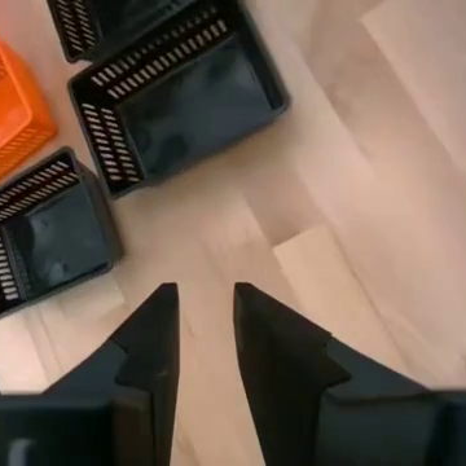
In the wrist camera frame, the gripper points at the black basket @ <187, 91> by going up.
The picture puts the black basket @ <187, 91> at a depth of 0.376 m.
